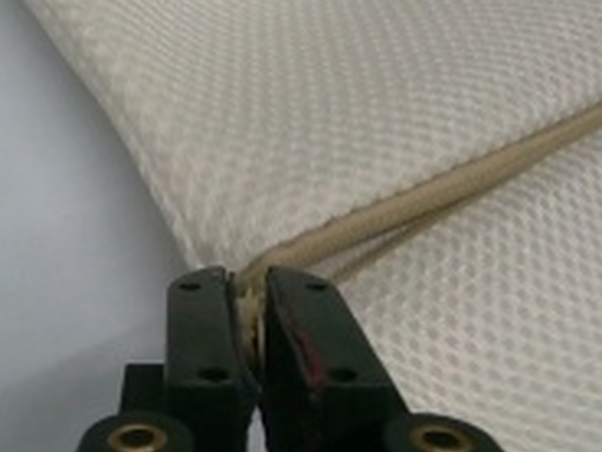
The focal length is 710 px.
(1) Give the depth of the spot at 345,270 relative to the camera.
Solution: about 13.6 centimeters
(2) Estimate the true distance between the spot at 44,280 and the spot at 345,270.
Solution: about 5.7 centimeters
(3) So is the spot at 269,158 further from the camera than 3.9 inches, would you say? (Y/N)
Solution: Y
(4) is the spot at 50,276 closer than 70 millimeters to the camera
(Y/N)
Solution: N
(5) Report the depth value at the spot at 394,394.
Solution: about 7.9 centimeters
